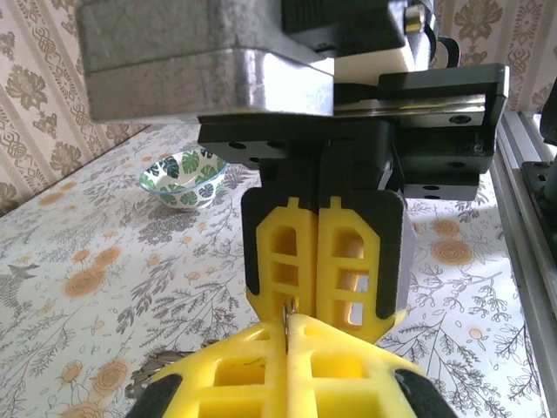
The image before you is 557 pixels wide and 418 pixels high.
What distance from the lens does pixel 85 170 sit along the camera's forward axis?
2.128 ft

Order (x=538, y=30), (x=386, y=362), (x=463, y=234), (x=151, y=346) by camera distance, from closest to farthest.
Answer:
(x=386, y=362)
(x=151, y=346)
(x=463, y=234)
(x=538, y=30)

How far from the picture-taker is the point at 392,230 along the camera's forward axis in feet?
0.325

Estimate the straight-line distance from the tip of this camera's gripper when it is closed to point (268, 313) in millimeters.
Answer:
29

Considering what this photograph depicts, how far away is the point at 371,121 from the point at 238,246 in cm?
31.1

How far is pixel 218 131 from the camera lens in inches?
4.93

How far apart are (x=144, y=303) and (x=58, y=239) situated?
0.212 metres

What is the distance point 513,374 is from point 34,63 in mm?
775

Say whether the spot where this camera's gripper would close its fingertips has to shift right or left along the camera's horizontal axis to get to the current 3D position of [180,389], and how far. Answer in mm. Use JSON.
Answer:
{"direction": "left", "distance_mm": 20}

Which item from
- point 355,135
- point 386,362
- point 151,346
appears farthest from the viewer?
point 151,346

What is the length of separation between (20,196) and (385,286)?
67.6 centimetres

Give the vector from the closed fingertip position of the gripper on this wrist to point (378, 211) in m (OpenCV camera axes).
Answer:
(0.027, -0.034, 0.007)

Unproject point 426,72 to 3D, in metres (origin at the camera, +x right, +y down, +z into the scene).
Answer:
(0.042, -0.040, 0.098)

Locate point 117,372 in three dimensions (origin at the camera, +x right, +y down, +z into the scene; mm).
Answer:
(-138, 136, 282)

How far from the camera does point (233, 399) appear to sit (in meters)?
0.060

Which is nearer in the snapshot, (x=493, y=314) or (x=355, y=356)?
(x=355, y=356)

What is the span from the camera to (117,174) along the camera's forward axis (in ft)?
2.002

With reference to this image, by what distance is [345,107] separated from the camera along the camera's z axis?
112mm

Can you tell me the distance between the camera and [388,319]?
0.103 meters

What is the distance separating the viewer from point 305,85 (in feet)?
0.218

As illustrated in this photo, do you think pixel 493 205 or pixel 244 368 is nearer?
pixel 244 368

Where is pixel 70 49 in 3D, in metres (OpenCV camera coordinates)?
(-0.399, -0.302, 0.633)

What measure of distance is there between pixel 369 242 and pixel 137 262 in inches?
14.06

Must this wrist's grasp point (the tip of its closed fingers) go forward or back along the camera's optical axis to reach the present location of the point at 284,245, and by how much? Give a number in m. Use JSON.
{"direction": "forward", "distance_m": 0.028}

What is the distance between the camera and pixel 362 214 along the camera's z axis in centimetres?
10.2

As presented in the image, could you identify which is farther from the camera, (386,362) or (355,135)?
(355,135)

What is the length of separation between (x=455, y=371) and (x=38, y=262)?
1.547 ft
